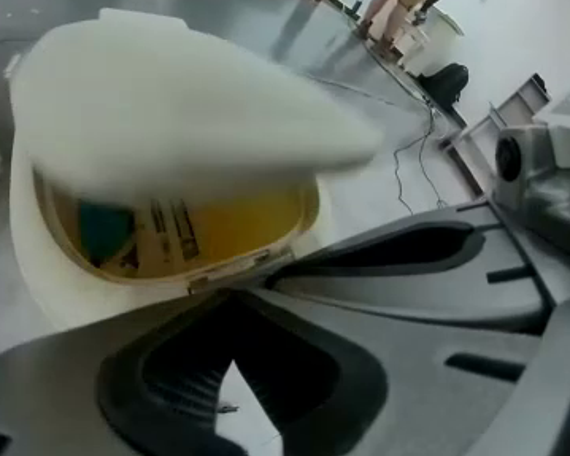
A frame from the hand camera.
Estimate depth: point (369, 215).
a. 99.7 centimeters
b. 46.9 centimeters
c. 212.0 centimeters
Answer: a.
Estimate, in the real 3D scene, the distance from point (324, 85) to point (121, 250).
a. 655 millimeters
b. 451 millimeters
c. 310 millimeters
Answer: a.
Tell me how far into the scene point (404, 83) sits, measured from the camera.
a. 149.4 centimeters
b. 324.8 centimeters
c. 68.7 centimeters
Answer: a.
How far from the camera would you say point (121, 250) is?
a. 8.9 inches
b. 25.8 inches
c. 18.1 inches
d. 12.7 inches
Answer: d.
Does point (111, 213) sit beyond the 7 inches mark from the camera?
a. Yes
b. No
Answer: a.
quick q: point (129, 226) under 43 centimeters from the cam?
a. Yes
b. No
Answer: a.
